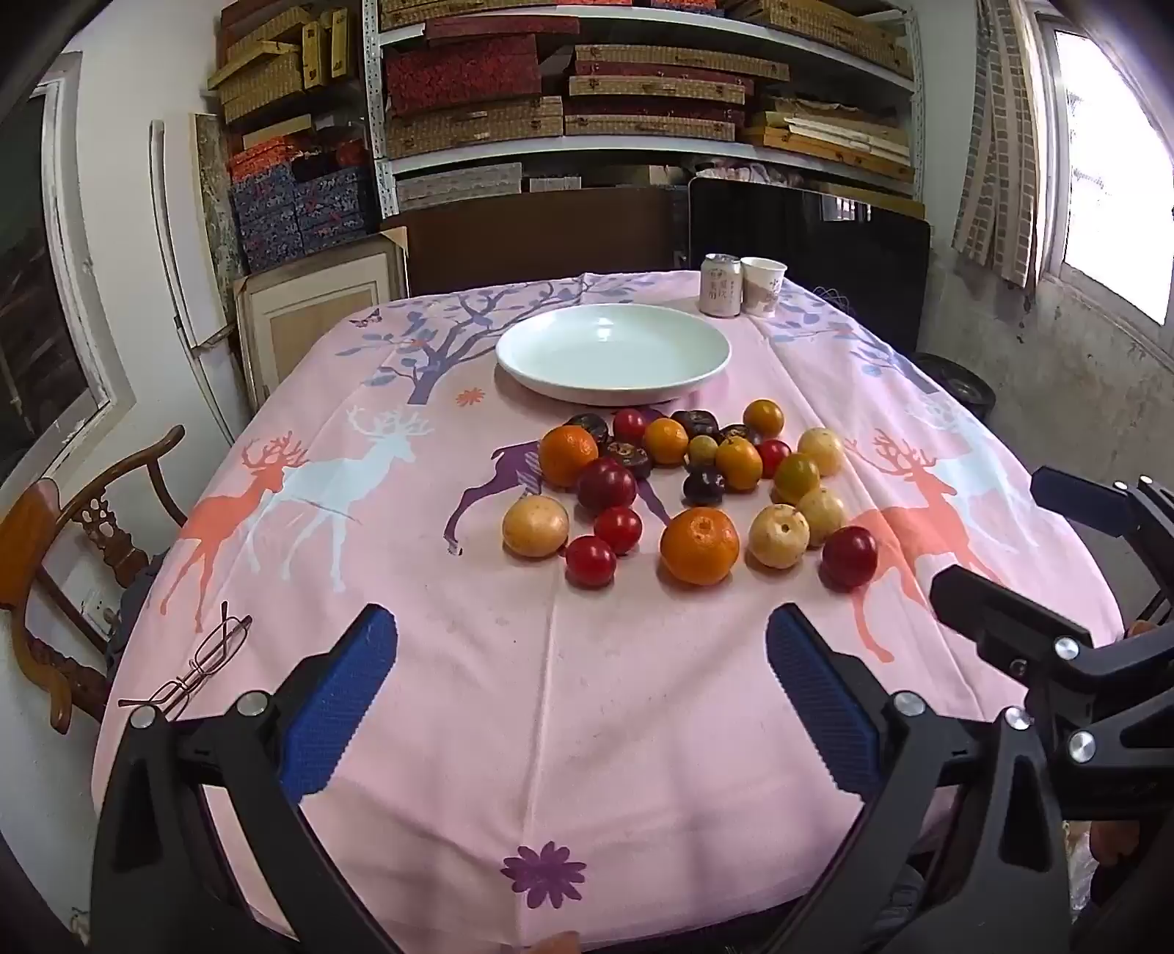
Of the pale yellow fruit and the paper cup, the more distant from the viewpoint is the paper cup.
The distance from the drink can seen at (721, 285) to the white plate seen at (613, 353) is 232 millimetres.
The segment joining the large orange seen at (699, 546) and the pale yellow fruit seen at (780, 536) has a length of 56 millimetres.
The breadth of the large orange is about 50 millimetres.
